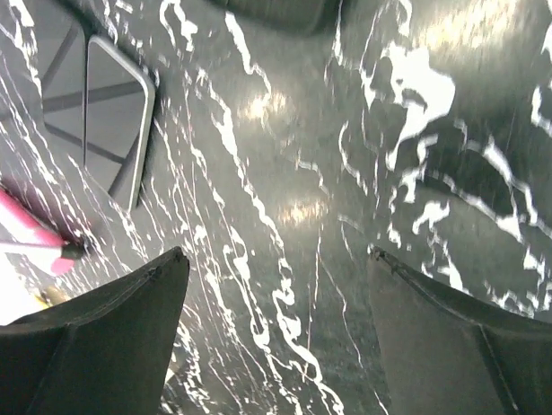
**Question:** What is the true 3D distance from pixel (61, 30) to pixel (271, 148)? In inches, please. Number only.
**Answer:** 8.3

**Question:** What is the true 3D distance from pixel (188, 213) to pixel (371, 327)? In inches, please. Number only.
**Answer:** 6.7

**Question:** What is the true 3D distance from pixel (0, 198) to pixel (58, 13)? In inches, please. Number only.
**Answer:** 14.7

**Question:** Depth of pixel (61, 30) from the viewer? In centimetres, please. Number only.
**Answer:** 28.4

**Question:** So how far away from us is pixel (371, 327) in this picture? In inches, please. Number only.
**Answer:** 9.2

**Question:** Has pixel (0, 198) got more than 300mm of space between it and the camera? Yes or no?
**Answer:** Yes

